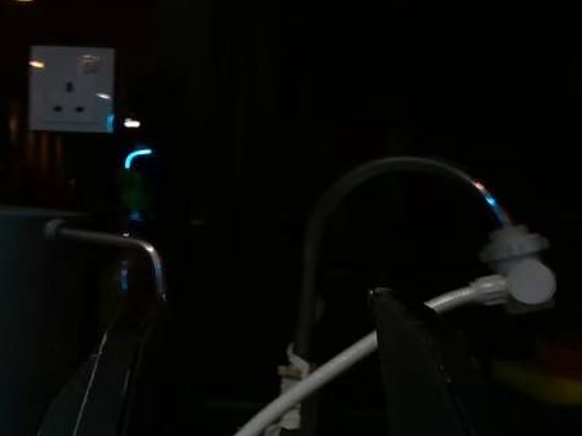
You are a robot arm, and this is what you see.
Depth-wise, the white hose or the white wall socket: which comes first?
the white hose
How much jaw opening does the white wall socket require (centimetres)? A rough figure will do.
8 cm
